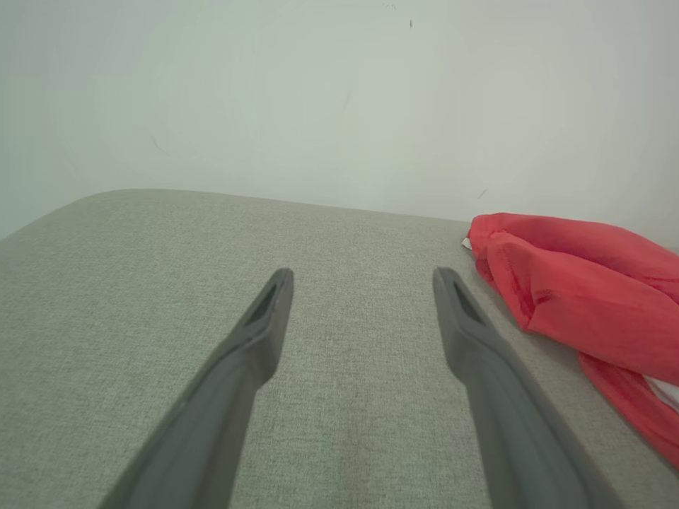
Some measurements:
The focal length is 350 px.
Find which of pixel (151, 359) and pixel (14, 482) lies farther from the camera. I'd go with pixel (151, 359).
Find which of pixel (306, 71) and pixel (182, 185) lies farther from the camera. I'd go with pixel (182, 185).
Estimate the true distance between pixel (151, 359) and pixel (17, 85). They're about 620 mm apart.
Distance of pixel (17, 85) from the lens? Depth: 561 mm.
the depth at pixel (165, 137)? Approximately 594 mm.
